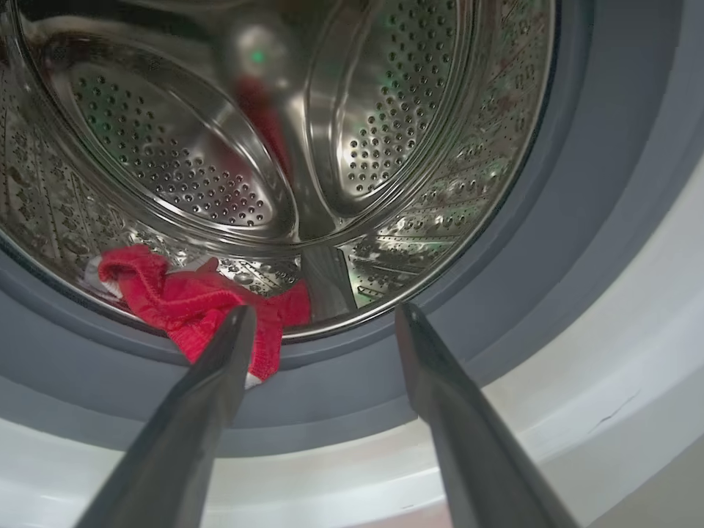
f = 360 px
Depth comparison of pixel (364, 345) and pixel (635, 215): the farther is pixel (364, 345).
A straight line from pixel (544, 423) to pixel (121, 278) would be 29.1 cm long.
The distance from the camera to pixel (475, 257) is 21.6 cm.
